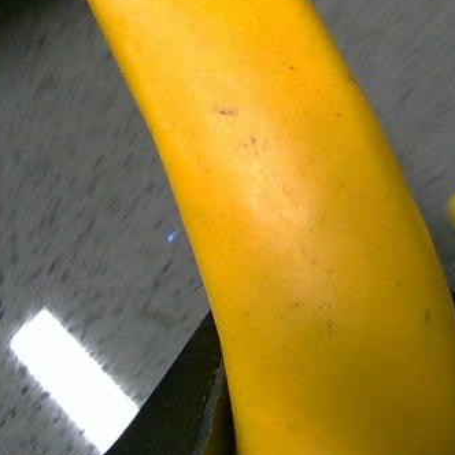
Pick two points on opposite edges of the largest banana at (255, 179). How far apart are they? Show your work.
True size ~ 3.1 cm
Edge pixels: (179, 204), (385, 139)
Size in pixels = sqrt((385 - 179)**2 + (204 - 139)**2) = 216 px
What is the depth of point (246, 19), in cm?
7.6
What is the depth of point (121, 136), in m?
0.207
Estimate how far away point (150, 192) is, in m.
0.198
